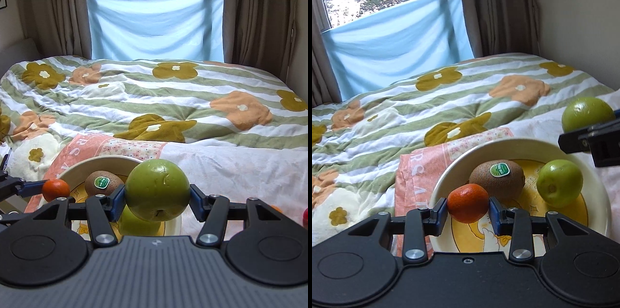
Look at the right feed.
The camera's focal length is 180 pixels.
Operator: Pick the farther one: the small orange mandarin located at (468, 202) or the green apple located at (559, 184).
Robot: I'd go with the green apple.
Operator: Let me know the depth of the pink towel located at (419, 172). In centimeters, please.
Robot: The pink towel located at (419, 172) sits about 25.6 cm away.
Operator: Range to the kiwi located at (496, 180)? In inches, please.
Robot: Maybe 7.5 in.
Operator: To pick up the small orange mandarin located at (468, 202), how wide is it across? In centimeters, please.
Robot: Close to 3.2 cm.
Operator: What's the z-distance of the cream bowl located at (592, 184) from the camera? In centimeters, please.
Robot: Estimated at 17.6 cm.
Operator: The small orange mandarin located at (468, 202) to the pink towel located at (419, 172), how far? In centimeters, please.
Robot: Roughly 14.7 cm.
